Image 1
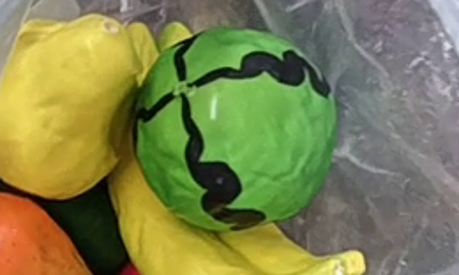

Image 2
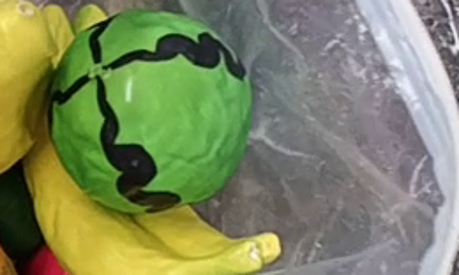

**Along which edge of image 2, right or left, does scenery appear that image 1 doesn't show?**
right

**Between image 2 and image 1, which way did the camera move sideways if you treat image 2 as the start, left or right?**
left

